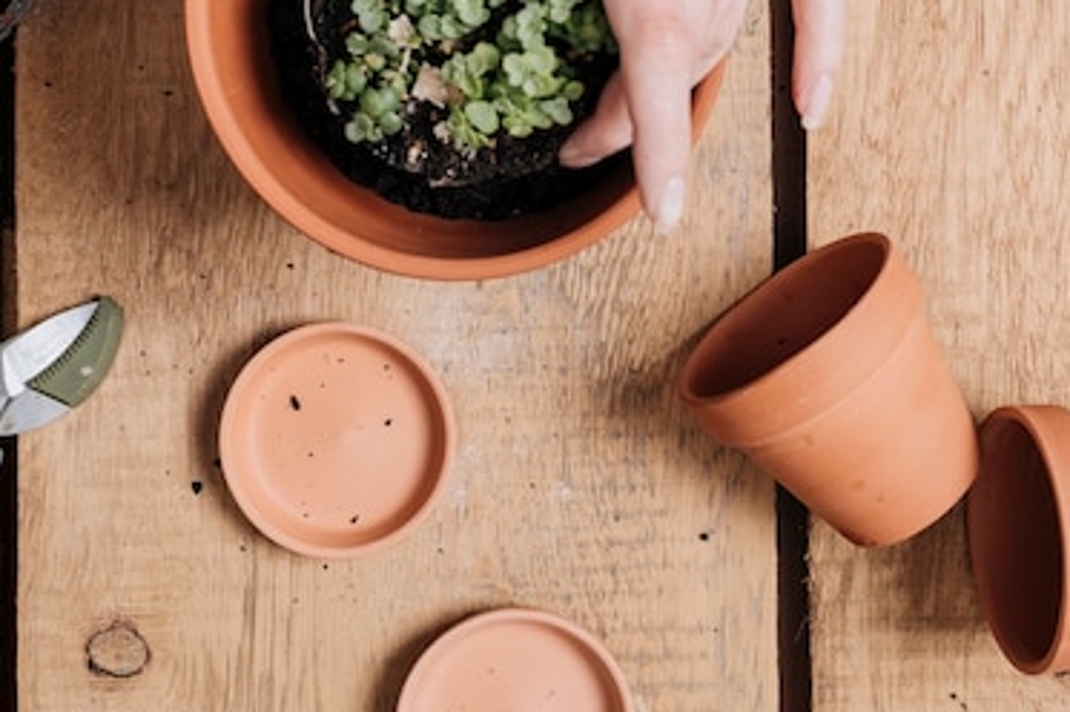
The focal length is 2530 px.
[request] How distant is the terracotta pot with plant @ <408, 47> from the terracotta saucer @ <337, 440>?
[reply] ~7.4 inches
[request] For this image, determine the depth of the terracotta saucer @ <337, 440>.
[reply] ~34.7 inches
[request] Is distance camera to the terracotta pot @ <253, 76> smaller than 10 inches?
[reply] no
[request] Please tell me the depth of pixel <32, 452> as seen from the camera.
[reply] ~34.4 inches
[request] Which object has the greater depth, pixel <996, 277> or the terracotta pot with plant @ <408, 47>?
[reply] pixel <996, 277>
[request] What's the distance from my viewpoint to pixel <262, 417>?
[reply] ~34.6 inches
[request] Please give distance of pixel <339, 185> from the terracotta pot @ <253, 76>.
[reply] ~1.7 inches
